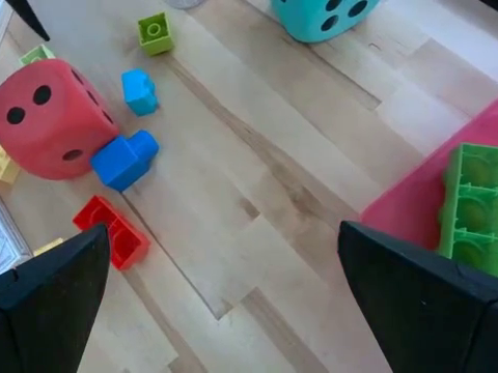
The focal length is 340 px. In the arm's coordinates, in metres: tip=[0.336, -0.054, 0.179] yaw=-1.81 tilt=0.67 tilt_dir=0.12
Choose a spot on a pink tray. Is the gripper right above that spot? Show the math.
Pink tray: at (418, 195)
Going straight down, the gripper lands at: (273, 262)
Error right in the image ≈ 0.118 m
Error up in the image ≈ 0.052 m
Image right, in the arm's axes = (cos(yaw), sin(yaw)) = (cos(-1.81), sin(-1.81)) = (-0.237, -0.972)
Image up, in the arm's axes = (-sin(yaw), cos(yaw)) = (0.972, -0.237)
Move = error right × image right + error up × image up = 0.118 × (-0.237, -0.972) + 0.052 × (0.972, -0.237) = (0.023, -0.127) m
Target = tip + move = (0.336, -0.054) + (0.023, -0.127) = (0.359, -0.181) m
Length of the move = √(0.023² + (-0.127)²) = 0.129 m
Lined up (within 0.02 m)? 0.129 ≥ 0.02, so no
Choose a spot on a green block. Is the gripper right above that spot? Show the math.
Green block: at (477, 207)
Going straight down, the gripper lands at: (273, 262)
Error right in the image ≈ 0.146 m
Error up in the image ≈ 0.037 m
Image right, in the arm's axes = (cos(yaw), sin(yaw)) = (cos(-1.81), sin(-1.81)) = (-0.237, -0.972)
Image up, in the arm's axes = (-sin(yaw), cos(yaw)) = (0.972, -0.237)
Move = error right × image right + error up × image up = 0.146 × (-0.237, -0.972) + 0.037 × (0.972, -0.237) = (0.001, -0.151) m
Target = tip + move = (0.336, -0.054) + (0.001, -0.151) = (0.337, -0.205) m
Length of the move = √(0.001² + (-0.151)²) = 0.151 m
Lined up (within 0.02 m)? 0.151 ≥ 0.02, so no
